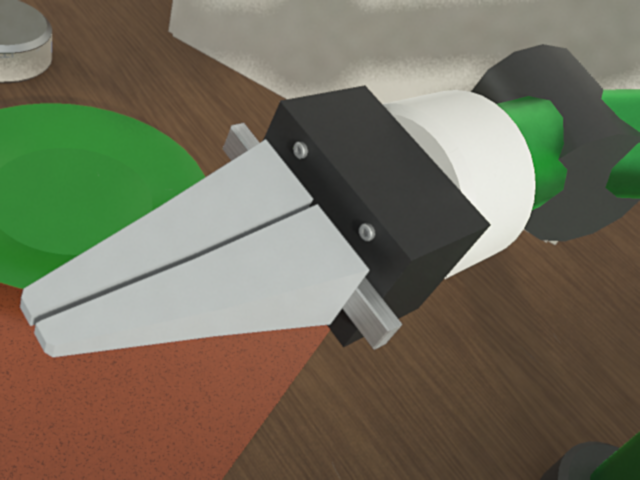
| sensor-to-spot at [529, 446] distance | 44 centimetres |
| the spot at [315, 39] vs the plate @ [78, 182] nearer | the plate @ [78, 182] |
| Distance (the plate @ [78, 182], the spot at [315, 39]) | 25 centimetres |
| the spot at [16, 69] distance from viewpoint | 54 centimetres |
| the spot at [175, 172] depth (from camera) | 51 centimetres |
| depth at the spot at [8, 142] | 49 centimetres |
